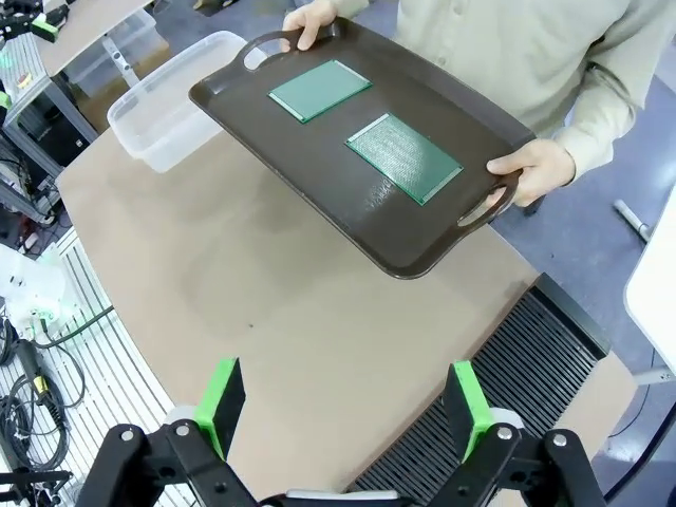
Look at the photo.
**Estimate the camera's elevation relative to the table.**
58.5 centimetres

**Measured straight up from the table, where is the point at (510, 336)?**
2.0 centimetres

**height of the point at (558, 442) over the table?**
48.7 centimetres

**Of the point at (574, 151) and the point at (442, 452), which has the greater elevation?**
The point at (574, 151)

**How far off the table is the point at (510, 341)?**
2.0 centimetres

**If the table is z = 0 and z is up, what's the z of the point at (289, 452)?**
0.0 centimetres

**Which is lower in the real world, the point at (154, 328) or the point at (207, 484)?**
The point at (154, 328)

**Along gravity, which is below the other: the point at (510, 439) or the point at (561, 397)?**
The point at (561, 397)

